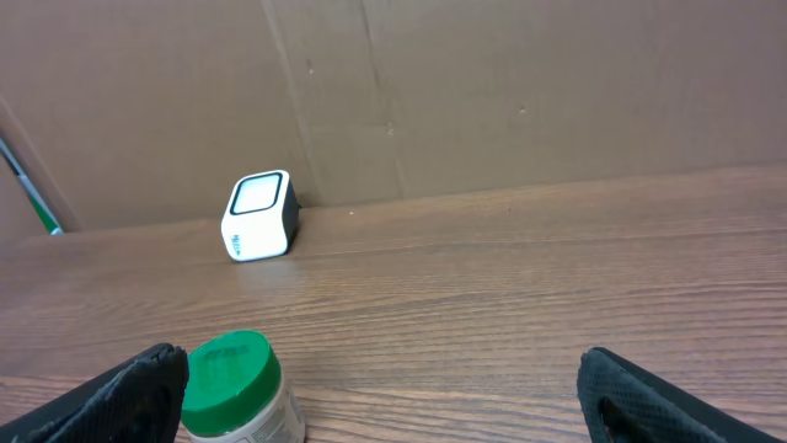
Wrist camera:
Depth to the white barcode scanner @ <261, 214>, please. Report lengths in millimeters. approximately 552 millimeters
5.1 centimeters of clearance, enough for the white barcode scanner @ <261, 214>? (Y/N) N
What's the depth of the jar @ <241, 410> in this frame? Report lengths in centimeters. approximately 23.5 centimeters
